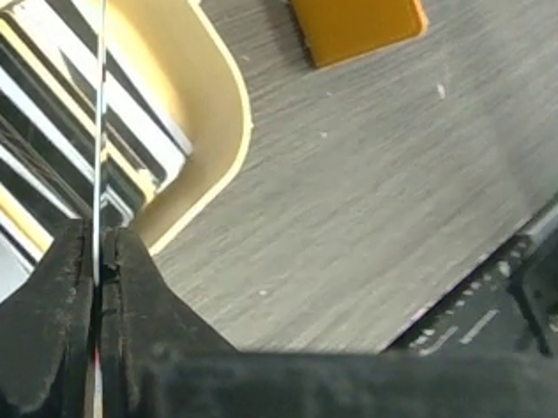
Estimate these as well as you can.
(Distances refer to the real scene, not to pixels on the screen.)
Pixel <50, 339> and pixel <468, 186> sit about 41.9 centimeters from each other.
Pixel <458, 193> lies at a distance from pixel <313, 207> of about 12.1 centimeters.
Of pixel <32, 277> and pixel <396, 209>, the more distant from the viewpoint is pixel <396, 209>.
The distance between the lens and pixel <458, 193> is 47.1 centimeters.
